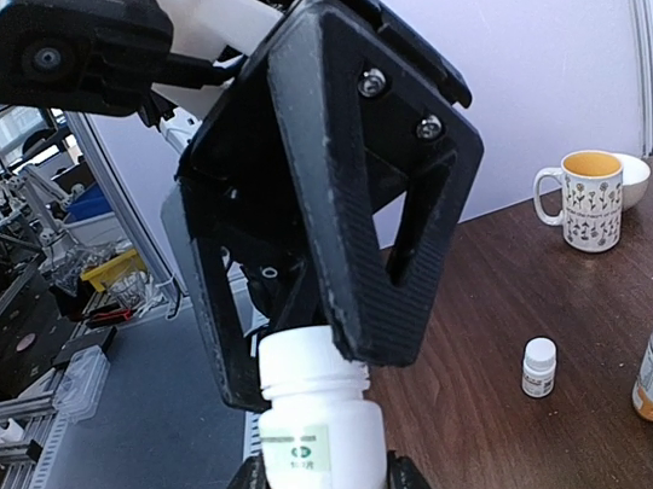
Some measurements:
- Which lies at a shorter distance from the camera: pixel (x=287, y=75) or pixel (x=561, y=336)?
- pixel (x=287, y=75)
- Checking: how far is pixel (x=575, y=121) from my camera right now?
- 0.650 m
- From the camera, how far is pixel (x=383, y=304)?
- 0.077 m
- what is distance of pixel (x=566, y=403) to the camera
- 0.334 m
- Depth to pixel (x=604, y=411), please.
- 0.309 m
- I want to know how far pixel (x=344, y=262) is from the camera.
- 0.074 m
